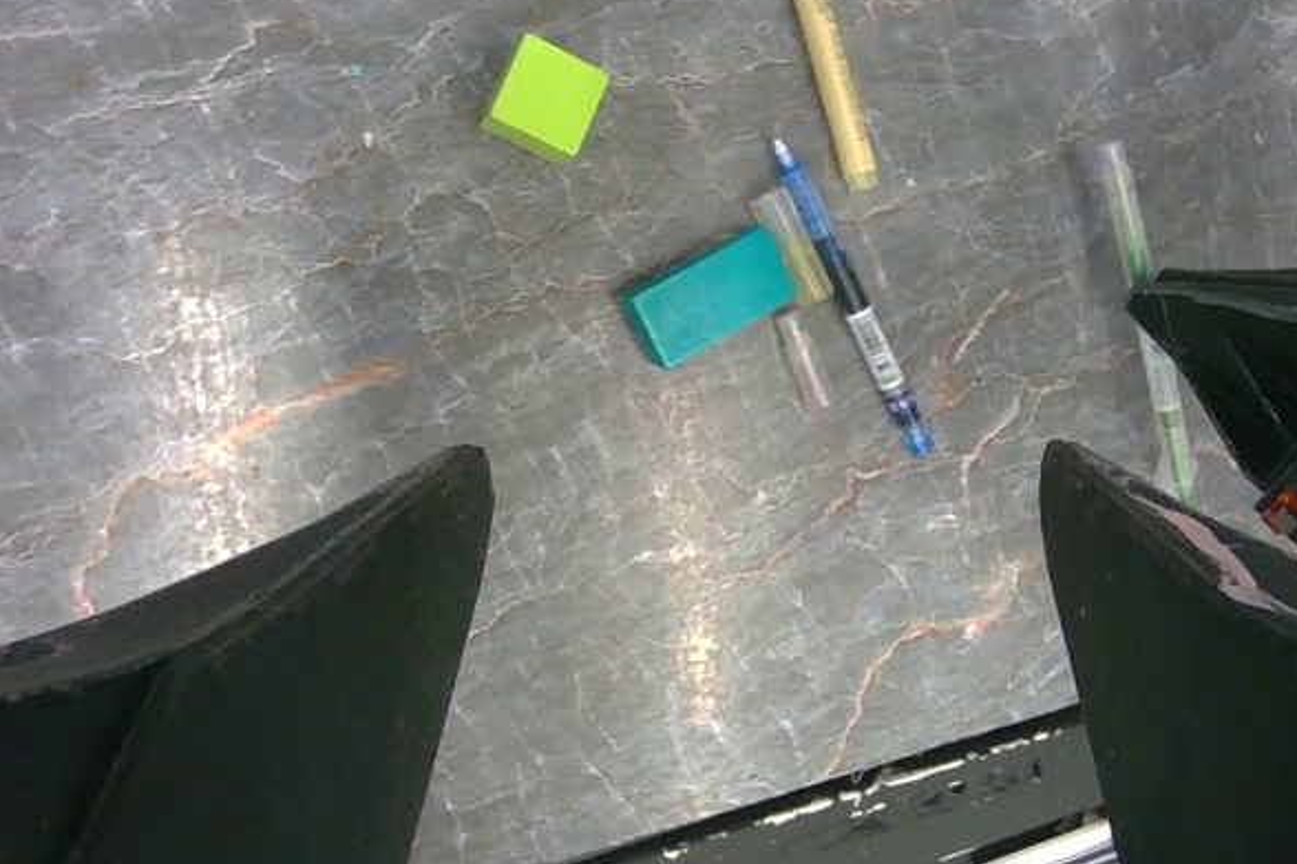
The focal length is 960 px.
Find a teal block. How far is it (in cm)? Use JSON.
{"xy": [721, 292], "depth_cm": 29.5}
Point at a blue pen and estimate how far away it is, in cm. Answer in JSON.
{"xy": [858, 314], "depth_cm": 32.0}
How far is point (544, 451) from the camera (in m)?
0.291
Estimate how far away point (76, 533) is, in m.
0.245
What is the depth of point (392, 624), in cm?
11.2
